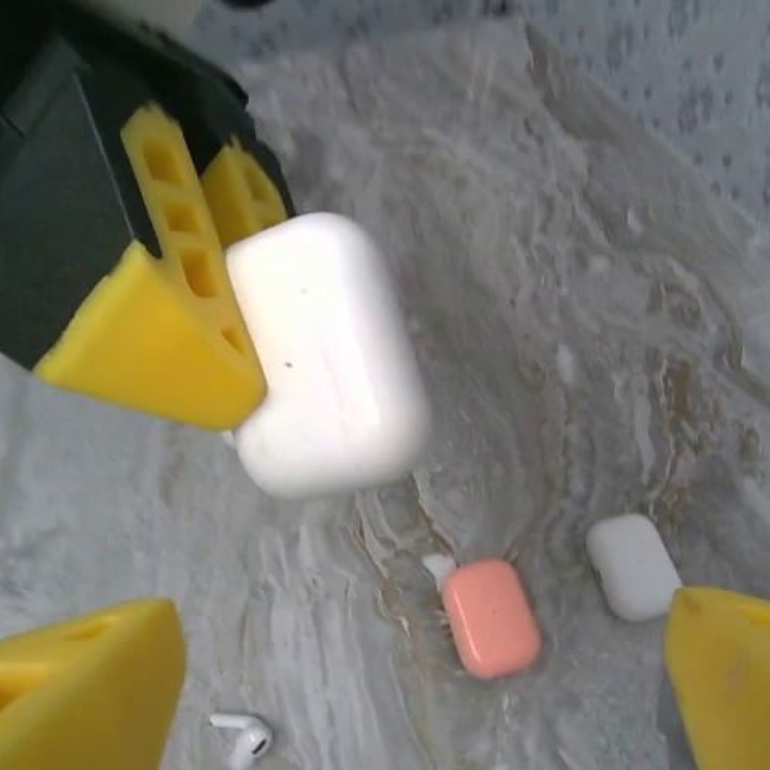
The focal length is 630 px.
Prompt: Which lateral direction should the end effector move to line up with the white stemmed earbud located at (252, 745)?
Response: Left.

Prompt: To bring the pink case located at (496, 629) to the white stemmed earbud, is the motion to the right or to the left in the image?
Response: Left.

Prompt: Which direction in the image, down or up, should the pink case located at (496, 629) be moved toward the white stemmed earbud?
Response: Down.

